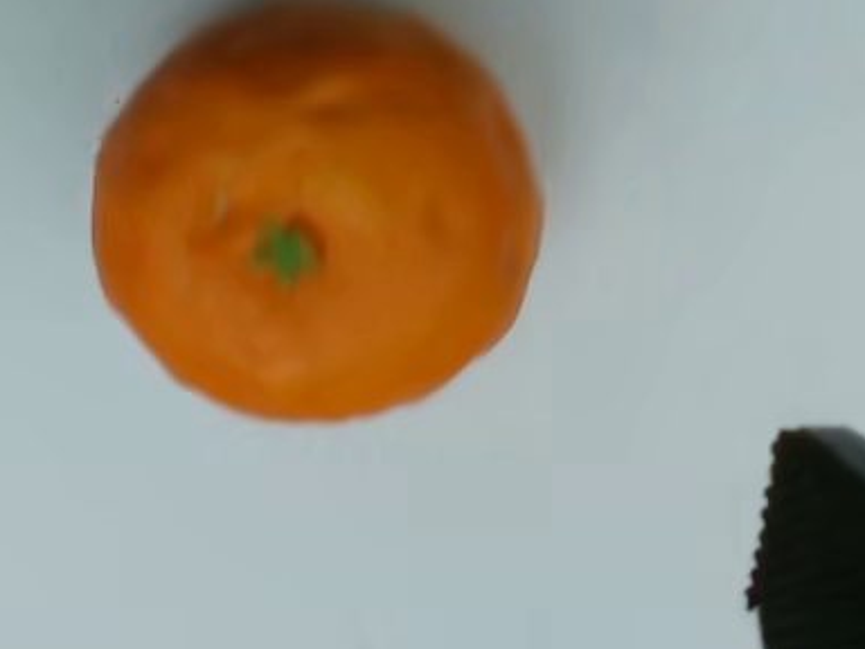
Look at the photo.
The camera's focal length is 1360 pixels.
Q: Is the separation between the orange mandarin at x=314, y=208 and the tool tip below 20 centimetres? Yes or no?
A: yes
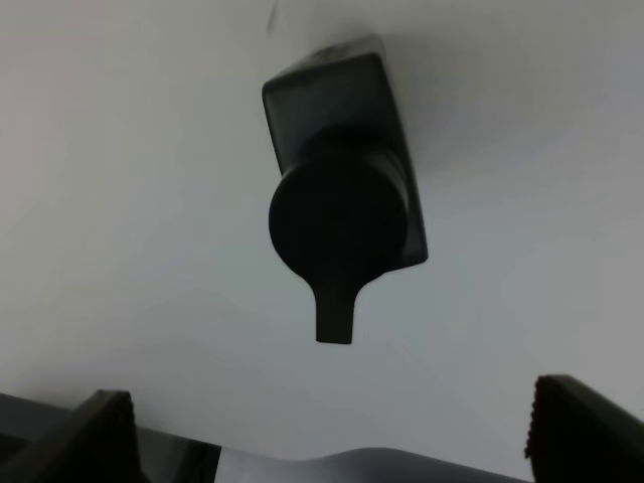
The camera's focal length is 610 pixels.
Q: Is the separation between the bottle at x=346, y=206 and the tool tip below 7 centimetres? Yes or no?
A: yes
